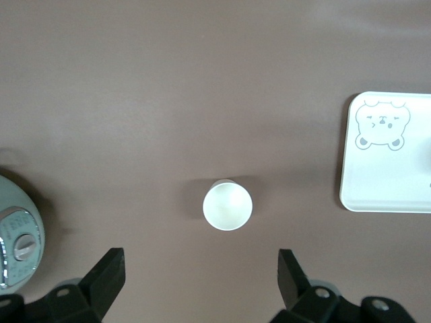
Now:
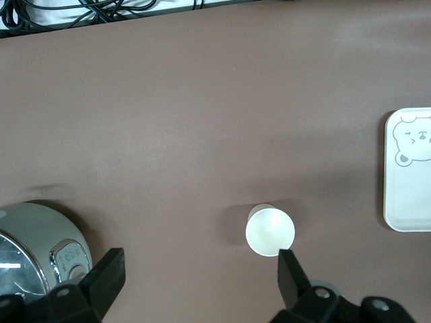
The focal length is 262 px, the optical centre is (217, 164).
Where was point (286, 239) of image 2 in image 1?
[243, 215]
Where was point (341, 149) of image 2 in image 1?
[305, 129]
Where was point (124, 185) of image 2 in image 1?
[80, 153]
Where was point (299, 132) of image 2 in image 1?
[265, 108]
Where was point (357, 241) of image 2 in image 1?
[313, 219]
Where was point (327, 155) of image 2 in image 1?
[291, 134]
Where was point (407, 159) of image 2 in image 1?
[366, 142]
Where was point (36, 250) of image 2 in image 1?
out of view
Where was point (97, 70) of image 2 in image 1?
[51, 25]
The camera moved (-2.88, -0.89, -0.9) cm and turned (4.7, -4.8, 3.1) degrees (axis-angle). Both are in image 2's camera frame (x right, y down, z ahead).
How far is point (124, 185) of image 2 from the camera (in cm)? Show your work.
Match in image 1: (80, 153)
Lens distortion: small
Corrected for the turn = (80, 153) rotated by (-4.7, 4.8, -3.1) degrees = (107, 181)
Shift in x = 107 − 124 = -17 px
Pixels from centre = 107 − 217 = -110 px
Depth = (focal length × move right − pixels from centre × move ahead) / shift = (262 × (-2.88) − (-110) × (-0.9)) / (-17) = (-754.56 − 99) / (-17) = -853.56 / (-17) = 50.2 cm
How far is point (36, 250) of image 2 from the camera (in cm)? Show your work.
Match in image 1: out of view, so can't triangulate
Depth ≈ 38.7 cm
